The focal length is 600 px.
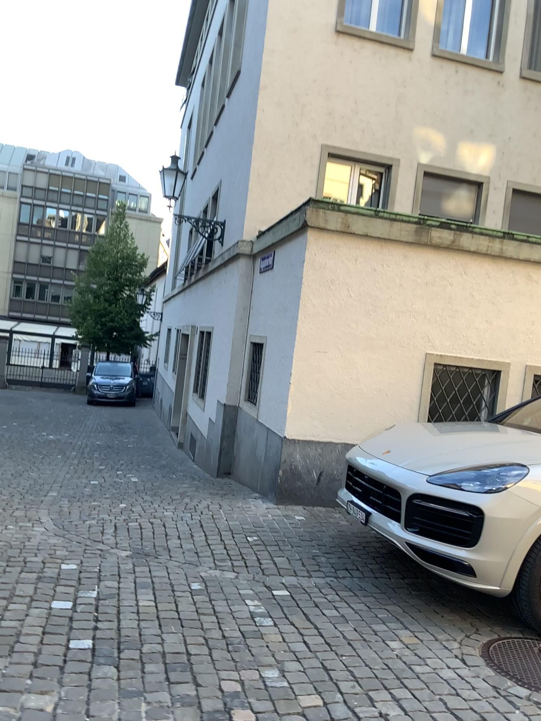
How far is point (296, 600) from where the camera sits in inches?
150

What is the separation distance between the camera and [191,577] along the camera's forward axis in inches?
159

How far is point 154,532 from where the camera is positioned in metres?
4.98

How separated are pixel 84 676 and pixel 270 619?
3.82 feet

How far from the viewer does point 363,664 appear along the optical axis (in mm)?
3004

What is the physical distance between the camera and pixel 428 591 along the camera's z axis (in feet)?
13.6

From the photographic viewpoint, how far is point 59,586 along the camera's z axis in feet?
12.0

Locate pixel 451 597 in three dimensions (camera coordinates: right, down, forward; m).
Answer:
(1.23, 1.66, 4.06)

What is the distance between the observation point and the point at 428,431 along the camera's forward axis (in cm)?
464

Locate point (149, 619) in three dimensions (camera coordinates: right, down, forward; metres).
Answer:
(-0.66, 1.47, 3.31)

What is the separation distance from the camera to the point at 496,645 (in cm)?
338

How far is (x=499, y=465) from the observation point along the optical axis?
382 centimetres

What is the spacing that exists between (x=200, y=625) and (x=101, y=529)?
1.91 meters

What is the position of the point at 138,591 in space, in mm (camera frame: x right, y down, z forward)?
(-809, 1472, 3693)
